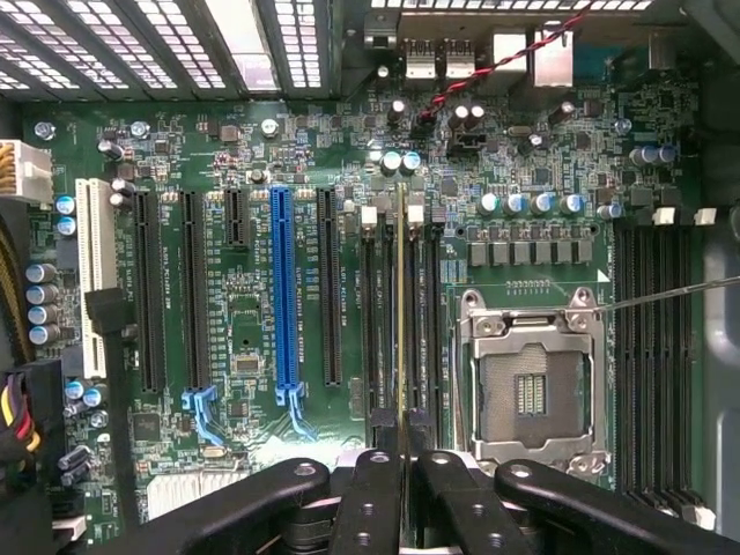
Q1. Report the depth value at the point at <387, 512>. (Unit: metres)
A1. 0.083 m

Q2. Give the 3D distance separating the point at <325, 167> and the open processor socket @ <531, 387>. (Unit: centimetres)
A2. 14.4 cm

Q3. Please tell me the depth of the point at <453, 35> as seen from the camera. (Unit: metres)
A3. 0.193 m

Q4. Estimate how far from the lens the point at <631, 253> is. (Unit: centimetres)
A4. 22.2 cm

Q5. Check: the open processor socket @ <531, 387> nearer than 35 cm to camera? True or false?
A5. true

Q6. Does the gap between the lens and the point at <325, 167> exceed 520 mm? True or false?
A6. false

